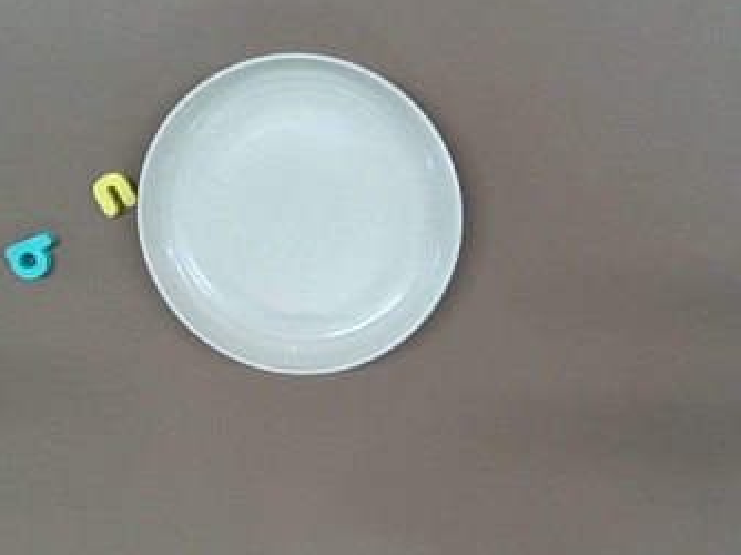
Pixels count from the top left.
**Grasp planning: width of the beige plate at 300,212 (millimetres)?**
202

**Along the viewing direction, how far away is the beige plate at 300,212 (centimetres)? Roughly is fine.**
55

